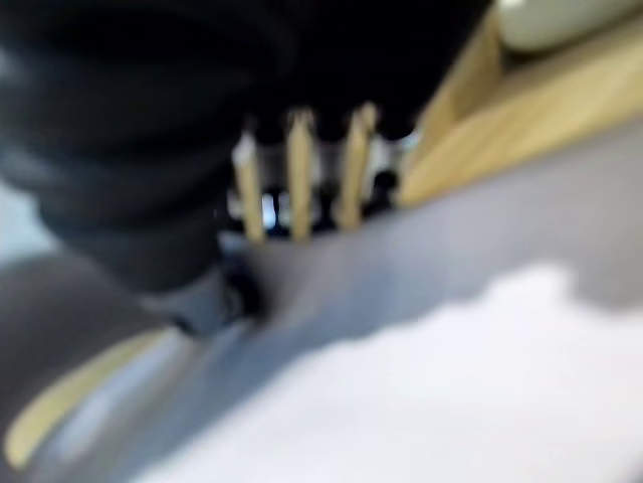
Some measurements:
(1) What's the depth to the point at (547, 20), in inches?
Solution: 5.2
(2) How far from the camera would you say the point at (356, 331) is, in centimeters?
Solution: 6.8
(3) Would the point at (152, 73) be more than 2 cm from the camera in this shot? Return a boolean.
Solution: True
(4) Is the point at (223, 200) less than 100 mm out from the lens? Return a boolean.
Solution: True
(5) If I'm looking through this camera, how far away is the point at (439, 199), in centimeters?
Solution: 8.1
